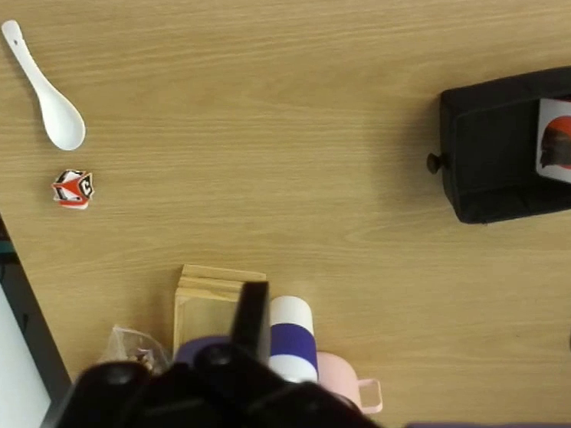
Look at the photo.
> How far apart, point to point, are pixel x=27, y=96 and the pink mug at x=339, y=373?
I get 54.9 centimetres.
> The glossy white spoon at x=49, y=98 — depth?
Its depth is about 64.6 centimetres.
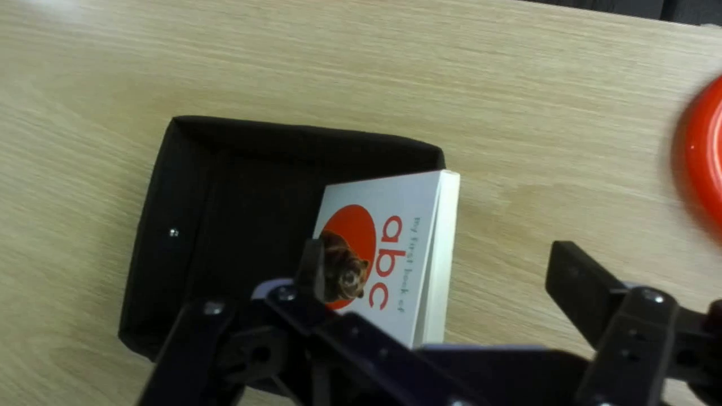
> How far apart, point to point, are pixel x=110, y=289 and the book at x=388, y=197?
I get 23.9 centimetres.
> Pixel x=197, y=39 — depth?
Its depth is about 33.6 centimetres.
